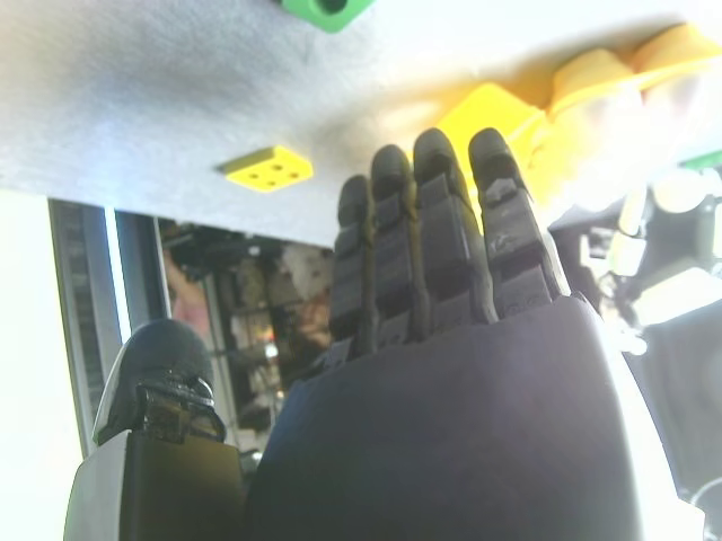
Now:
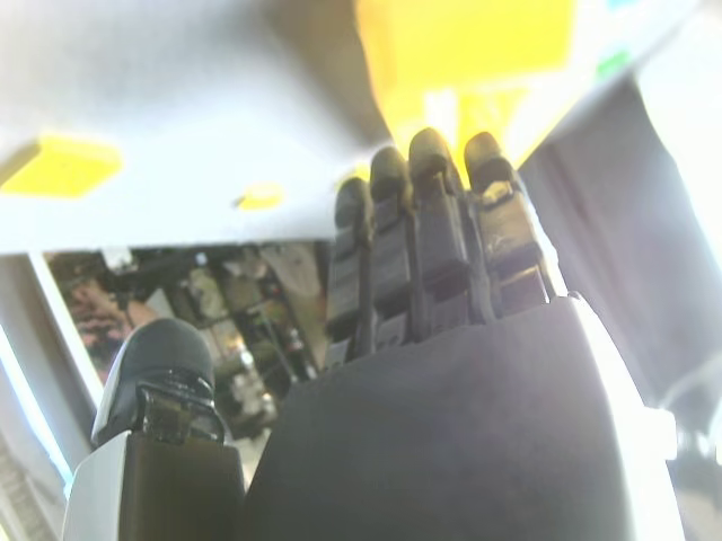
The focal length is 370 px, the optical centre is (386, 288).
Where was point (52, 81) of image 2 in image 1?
[314, 104]
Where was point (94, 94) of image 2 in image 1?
[332, 118]
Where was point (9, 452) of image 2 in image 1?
[101, 381]
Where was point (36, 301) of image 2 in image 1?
[149, 253]
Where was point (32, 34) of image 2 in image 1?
[330, 72]
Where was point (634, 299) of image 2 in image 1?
[675, 385]
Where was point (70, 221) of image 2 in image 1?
[237, 201]
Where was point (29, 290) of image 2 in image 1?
[146, 242]
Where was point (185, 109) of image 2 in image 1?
[379, 140]
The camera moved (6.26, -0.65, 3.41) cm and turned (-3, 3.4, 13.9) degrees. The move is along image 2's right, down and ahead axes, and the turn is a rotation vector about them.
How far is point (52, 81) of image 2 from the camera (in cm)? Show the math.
Same point in image 1: (314, 104)
Lens distortion: too large to triangulate
Depth ≈ 14.0 cm
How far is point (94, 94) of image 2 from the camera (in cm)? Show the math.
Same point in image 1: (332, 118)
Lens distortion: small
With the camera's turn undone = (332, 118) rotated by (3, -3.4, -13.9) degrees = (264, 113)
Shift in x = 264 − 94 = 170 px
Pixels from centre = 264 − 386 = -122 px
Depth = (focal length × move right − pixels from centre × move ahead) / shift = (370 × 6.26 − (-122) × 3.41) / 170 = (2316.2 − (-416.02)) / 170 = 2732.22 / 170 = 16.1 cm
